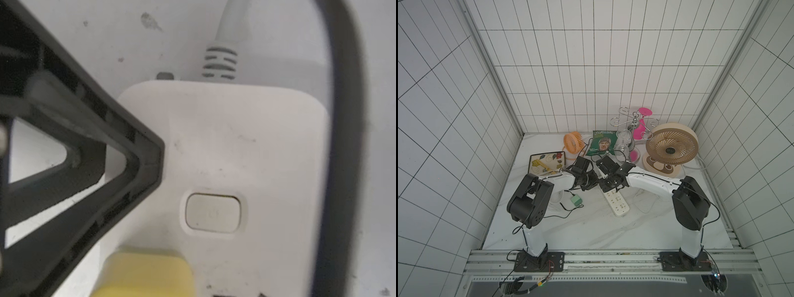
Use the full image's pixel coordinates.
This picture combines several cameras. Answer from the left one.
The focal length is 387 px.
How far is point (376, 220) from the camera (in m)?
0.15
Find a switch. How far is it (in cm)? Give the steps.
Location: (212, 211)
Opposite edges: (185, 211), (241, 216)
Size in the image = sqrt((241 - 185)^2 + (216 - 211)^2) = 56 px
Actual size ≈ 2.1 cm
Distance = focal length * actual size / size in the image = 387 * 2.1 / 56 = 14.5 cm
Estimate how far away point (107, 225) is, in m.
0.11
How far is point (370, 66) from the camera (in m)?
0.15
